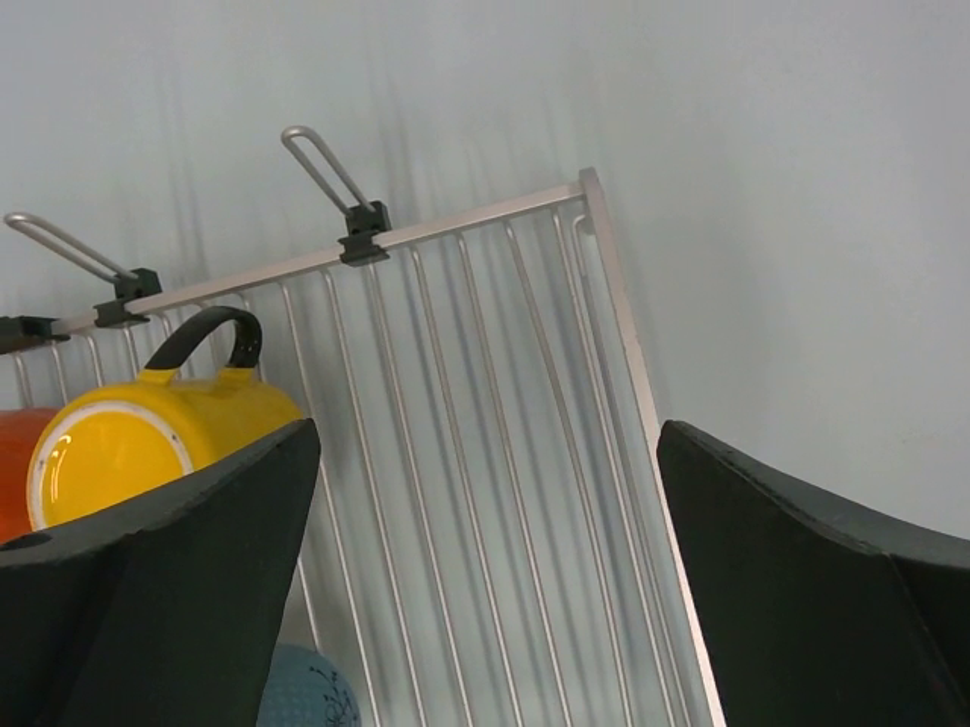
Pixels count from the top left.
Want the yellow cup farther from the image centre? Push it from which side, left or right? right
For the longest reach from an image edge to the orange mug, should the arm enter from the left or right edge? right
